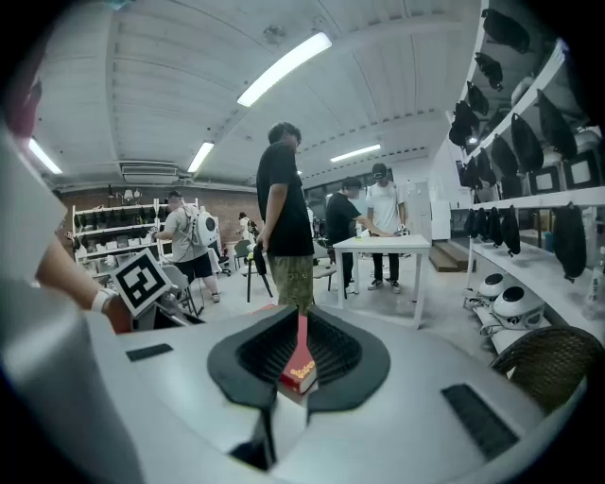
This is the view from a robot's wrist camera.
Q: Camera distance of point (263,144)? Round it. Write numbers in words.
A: two hundred eighty-three centimetres
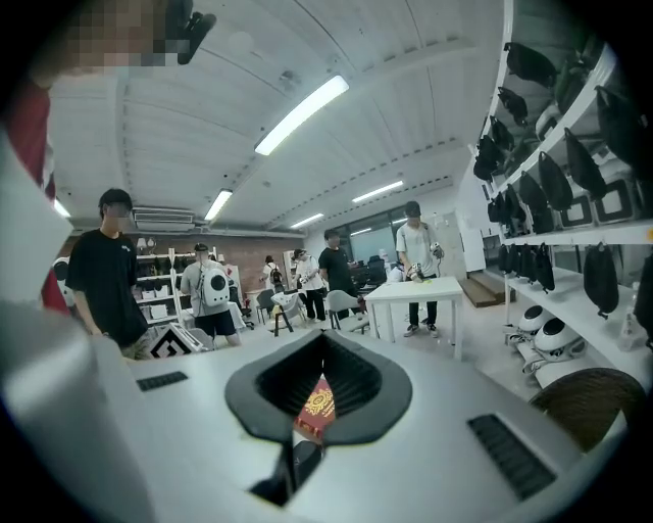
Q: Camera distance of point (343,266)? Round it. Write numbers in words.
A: two hundred thirteen centimetres
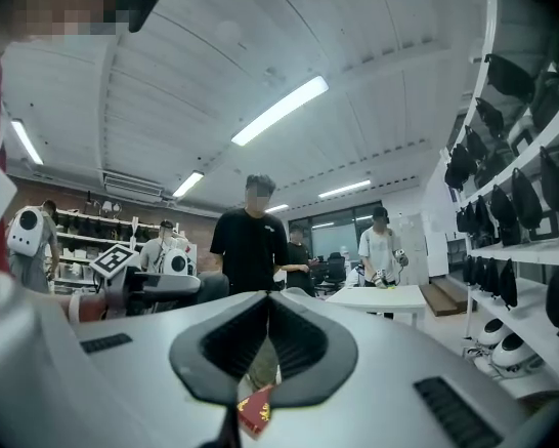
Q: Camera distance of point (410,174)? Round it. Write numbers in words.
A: three hundred thirty-eight centimetres
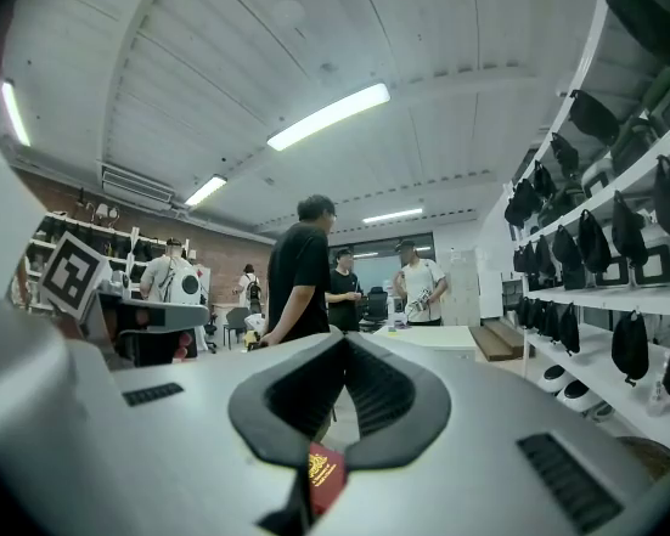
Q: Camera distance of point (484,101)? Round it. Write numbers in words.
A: one hundred six centimetres
